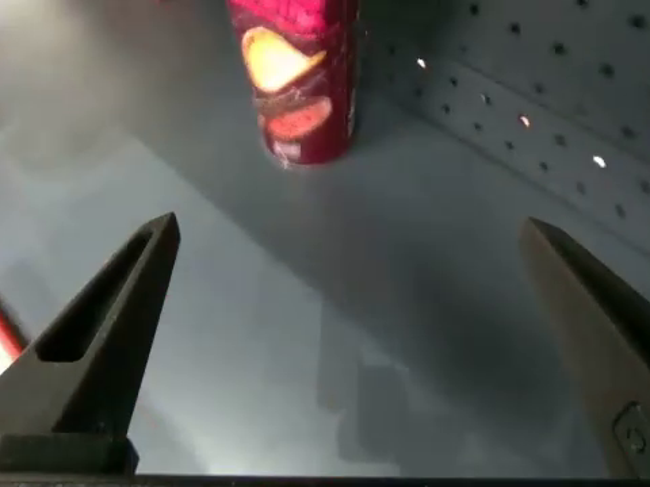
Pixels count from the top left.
### Is the spot at pixel (244,263) more in the foreground than the spot at pixel (565,432)?
Nope

### Out of the spot at pixel (475,359) and the spot at pixel (569,344), which is closer in?
spot at pixel (569,344)

### Estimate the distance from the camera to the spot at pixel (634,334). Report lengths in cm. No need to be exact. Digits only.
9

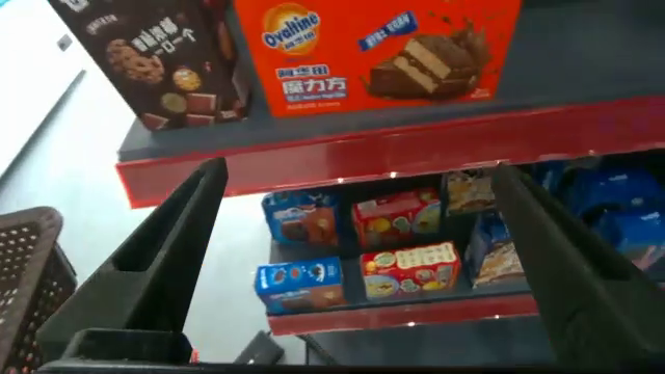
### Is the spot at pixel (268,57) more in the foreground than the spot at pixel (635,29)?
Yep

### Out of the spot at pixel (219,342) and the spot at pixel (134,339), which is closer in?
spot at pixel (134,339)

### Estimate the distance from the camera to the spot at pixel (599,175). Report lengths in cm. No need to be exact. Digits only.
53

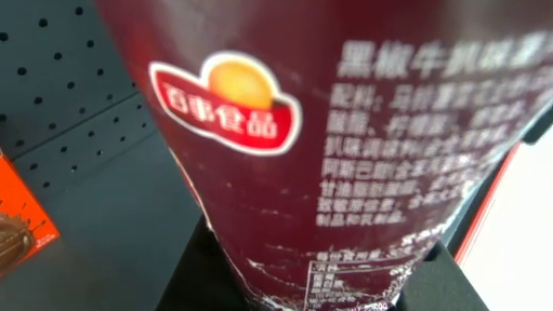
### Is the spot at pixel (136,235) more in the foreground than the spot at pixel (54,307)?
Nope

### Out of the spot at pixel (42,38) and the spot at pixel (83,161), which is closer in?
spot at pixel (42,38)

### Estimate the distance from the camera to the spot at pixel (94,264). Report lengths in cm. No need to be exact. Digits only.
27

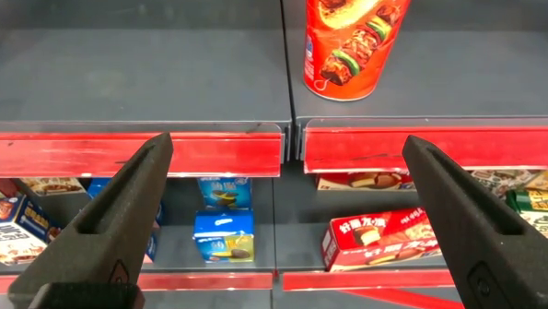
### Is the spot at pixel (87,68) more in the foreground than the spot at pixel (446,20)?
Yep

### Out of the spot at pixel (437,79) and the spot at pixel (98,214), which is closer in?
spot at pixel (98,214)

### Estimate the distance from the camera to the spot at pixel (431,110). Report lengths in cm. No need to be exact. Digits only.
25

